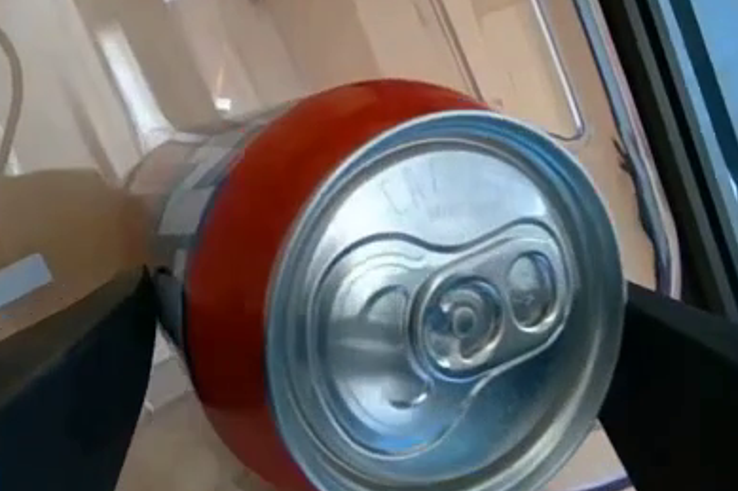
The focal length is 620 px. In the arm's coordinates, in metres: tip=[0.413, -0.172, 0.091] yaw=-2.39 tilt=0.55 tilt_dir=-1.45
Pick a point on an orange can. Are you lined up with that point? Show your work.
Orange can: pixel (410, 306)
Spot straight below the gripper: (367, 309)
Offset right in the image ≈ -0.008 m, ignoring height (the point only appears right of the landing spot because of the viewpoint)
Offset up in the image ≈ 0.003 m
Image right, in the arm's axes = (cos(yaw), sin(yaw)) = (cos(-2.39), sin(-2.39)) = (-0.731, -0.683)
Image up, in the arm's axes = (-sin(yaw), cos(yaw)) = (0.683, -0.731)
Move = offset right × image right + offset up × image up = -0.008 × (-0.731, -0.683) + 0.003 × (0.683, -0.731) = (0.008, 0.003) m
Target = tip + move = (0.413, -0.172) + (0.008, 0.003) = (0.421, -0.169) m
Distance to move = √(0.008² + 0.003²) = 0.009 m
Lined up (within 0.02 m)? 0.009 < 0.02, so yes
